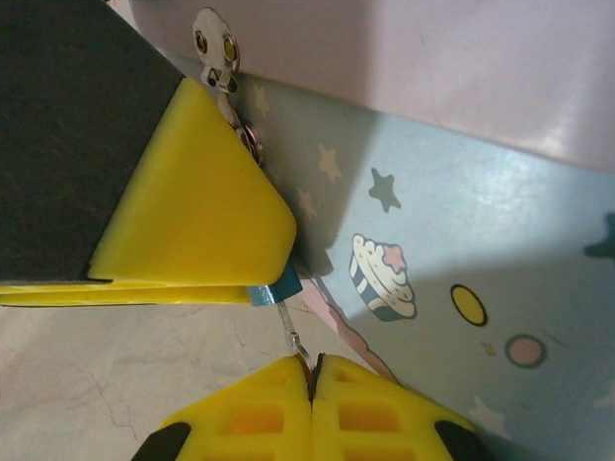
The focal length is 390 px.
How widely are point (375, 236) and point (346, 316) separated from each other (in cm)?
2.8

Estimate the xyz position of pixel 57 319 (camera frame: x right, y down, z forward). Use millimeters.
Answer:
(-204, 73, 312)

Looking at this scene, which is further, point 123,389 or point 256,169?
point 123,389

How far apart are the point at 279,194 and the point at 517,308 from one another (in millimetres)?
49

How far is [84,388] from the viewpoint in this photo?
0.24 m

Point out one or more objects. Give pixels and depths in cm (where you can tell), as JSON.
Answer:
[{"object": "tin", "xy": [467, 222], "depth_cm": 4.6}, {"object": "small riveted hasp", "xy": [215, 44]}, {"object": "key", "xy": [292, 336]}]

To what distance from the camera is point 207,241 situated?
0.211 ft

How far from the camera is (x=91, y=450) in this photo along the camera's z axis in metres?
0.21

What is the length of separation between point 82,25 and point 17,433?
306 mm

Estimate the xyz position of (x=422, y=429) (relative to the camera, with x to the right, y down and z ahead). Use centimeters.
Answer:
(1.8, 3.2, 6.1)

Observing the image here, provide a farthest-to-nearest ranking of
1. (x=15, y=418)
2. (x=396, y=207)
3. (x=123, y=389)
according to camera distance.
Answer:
(x=15, y=418) > (x=123, y=389) > (x=396, y=207)

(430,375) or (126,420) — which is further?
(126,420)

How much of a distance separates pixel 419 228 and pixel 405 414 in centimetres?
3.4

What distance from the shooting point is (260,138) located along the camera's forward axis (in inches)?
3.28

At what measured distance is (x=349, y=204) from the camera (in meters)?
0.06

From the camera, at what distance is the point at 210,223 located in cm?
6.4

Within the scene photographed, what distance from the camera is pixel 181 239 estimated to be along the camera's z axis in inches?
2.37

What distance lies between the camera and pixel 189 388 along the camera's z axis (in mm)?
199
